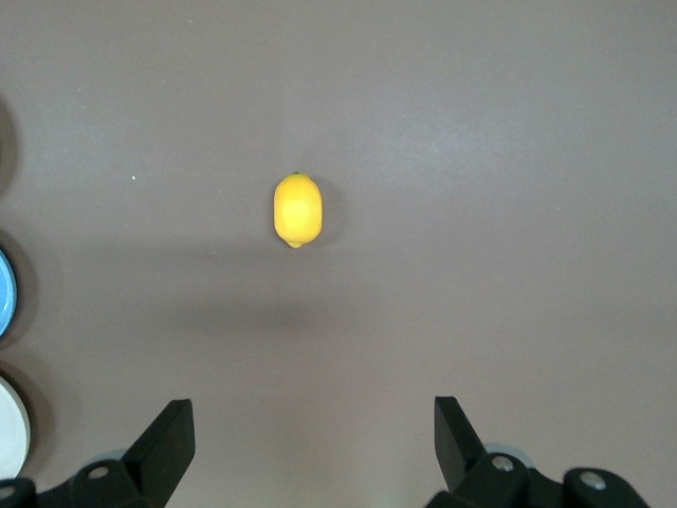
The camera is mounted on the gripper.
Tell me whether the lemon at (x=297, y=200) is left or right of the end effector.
Looks like left.

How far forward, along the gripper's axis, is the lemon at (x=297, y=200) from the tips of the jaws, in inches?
Close to 13.1 in.

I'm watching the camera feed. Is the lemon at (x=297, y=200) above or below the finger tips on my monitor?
The lemon at (x=297, y=200) appears above the finger tips in the image.

